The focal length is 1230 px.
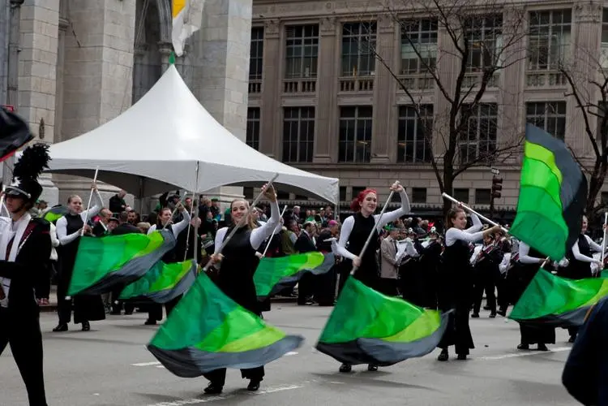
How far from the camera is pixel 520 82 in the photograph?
50406 millimetres

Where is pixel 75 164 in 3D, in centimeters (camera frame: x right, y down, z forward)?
(-344, -58, 1862)

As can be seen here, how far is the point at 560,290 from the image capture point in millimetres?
13578

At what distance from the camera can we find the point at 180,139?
763 inches

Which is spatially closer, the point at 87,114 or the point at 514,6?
the point at 87,114

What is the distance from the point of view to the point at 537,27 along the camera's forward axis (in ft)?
162

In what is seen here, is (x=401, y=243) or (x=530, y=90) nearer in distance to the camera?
(x=401, y=243)

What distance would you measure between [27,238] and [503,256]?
18.3 m

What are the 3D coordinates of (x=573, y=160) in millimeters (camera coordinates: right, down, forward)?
(2247, -355, 10297)

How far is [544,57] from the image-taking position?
162ft

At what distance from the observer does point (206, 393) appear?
10.6 meters

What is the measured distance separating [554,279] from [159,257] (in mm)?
5512

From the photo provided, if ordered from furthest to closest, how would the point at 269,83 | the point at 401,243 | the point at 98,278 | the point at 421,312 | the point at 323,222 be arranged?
the point at 269,83, the point at 323,222, the point at 401,243, the point at 98,278, the point at 421,312

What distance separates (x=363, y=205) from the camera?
42.8 ft

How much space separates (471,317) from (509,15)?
28.3m

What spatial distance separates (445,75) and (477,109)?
2.77 metres

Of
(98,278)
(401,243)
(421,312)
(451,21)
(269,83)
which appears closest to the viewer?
(421,312)

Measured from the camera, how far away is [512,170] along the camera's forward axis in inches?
1983

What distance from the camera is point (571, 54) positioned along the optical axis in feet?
159

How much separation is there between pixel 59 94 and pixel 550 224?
19.4 metres

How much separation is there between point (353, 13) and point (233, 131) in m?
21.7

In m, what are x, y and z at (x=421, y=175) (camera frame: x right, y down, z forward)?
(4.99, -1.16, 52.56)

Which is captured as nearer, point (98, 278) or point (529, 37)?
point (98, 278)
